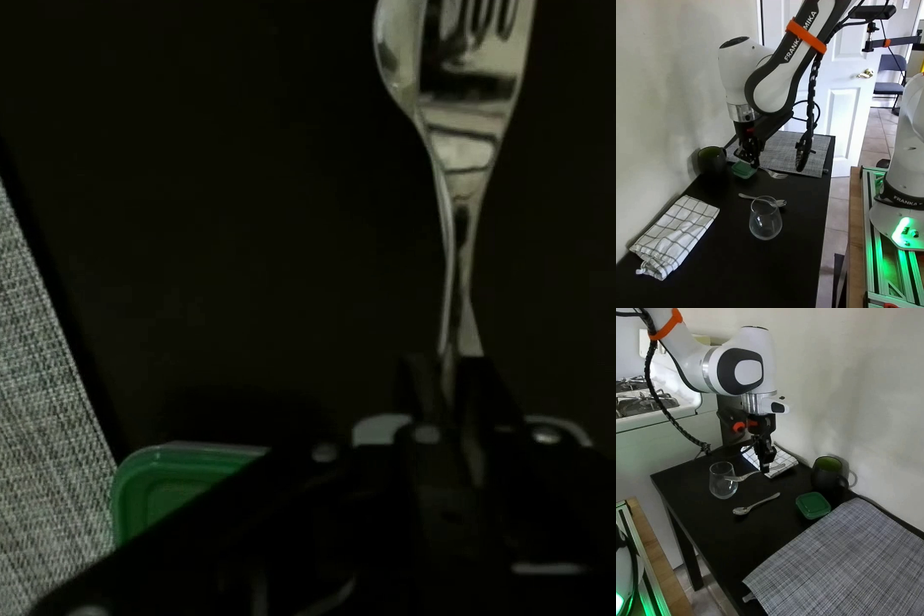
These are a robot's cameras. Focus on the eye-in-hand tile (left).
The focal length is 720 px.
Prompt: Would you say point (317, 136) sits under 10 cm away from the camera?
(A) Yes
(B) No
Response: B

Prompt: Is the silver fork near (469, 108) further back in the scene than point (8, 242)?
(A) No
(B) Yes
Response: A

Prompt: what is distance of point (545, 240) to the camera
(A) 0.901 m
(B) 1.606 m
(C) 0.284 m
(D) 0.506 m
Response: C

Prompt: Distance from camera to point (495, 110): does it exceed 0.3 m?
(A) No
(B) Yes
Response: A

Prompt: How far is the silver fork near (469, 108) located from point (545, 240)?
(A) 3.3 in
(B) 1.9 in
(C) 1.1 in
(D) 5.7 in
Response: D

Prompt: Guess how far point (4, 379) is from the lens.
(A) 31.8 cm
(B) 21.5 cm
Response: A

